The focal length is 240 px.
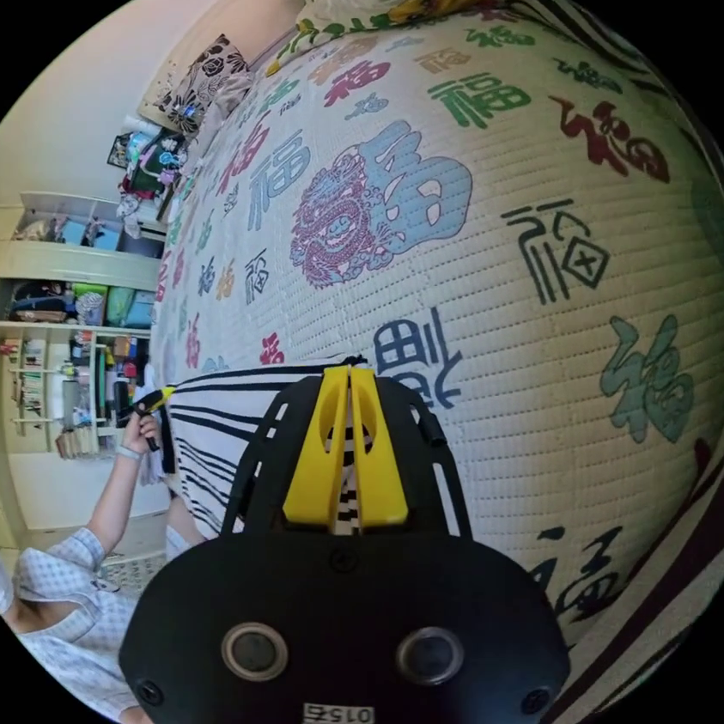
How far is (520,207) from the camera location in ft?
0.431

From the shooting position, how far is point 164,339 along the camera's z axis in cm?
60.9

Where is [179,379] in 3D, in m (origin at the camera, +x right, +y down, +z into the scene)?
(-0.431, 0.035, 0.473)

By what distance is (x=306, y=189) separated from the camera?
0.246 metres

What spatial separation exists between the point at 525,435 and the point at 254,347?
288 millimetres

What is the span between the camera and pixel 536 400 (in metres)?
0.126

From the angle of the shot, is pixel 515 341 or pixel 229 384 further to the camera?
pixel 229 384

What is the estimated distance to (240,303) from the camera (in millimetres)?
309

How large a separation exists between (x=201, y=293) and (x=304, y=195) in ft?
1.011

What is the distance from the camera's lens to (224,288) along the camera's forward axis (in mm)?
344

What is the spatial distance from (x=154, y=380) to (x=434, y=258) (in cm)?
98.9

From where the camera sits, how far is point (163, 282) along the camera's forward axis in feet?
2.369

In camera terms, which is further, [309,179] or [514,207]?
[309,179]

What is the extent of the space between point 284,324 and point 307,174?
195mm

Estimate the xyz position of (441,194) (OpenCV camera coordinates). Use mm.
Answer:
(64, -134, 162)

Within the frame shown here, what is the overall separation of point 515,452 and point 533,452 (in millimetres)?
12

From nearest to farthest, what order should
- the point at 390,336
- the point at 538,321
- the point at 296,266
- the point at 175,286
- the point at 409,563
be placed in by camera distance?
the point at 409,563, the point at 538,321, the point at 390,336, the point at 296,266, the point at 175,286

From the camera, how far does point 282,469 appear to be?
6.8 centimetres

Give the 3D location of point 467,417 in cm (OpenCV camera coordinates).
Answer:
(7.0, 3.6, 14.8)

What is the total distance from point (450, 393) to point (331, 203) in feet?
0.709

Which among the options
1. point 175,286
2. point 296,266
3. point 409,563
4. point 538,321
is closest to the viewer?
point 409,563

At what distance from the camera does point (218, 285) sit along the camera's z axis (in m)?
0.360

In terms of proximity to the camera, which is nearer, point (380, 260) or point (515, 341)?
point (515, 341)
